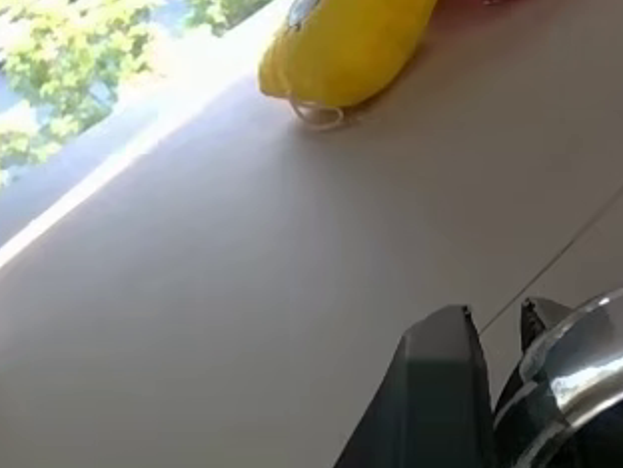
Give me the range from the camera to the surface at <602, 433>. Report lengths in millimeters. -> 68 mm.
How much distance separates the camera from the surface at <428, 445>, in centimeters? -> 6.8 cm.
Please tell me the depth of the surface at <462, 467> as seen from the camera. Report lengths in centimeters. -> 6.6 cm.
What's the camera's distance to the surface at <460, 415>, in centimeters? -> 7.1 cm.
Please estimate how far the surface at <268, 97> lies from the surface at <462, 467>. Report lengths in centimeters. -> 38.1 cm.
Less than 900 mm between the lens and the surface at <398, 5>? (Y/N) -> Y.
